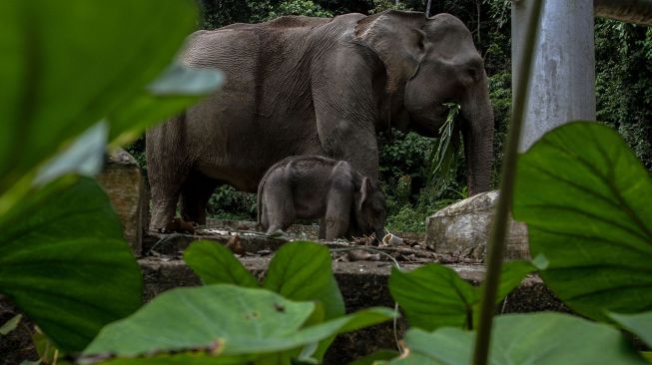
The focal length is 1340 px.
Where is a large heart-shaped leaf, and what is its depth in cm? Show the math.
Position in the image: (446, 294)
Endpoints: (396, 301), (531, 271)
Apparent span = sqrt((531 - 396)^2 + (301 - 271)^2) = 138 px
Actual span: about 36.9 cm
Depth = focal length * actual span / apparent span = 1340 * 36.9 / 138 = 358.3 cm
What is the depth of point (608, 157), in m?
3.504
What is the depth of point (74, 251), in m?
3.576
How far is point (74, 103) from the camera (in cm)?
330.0
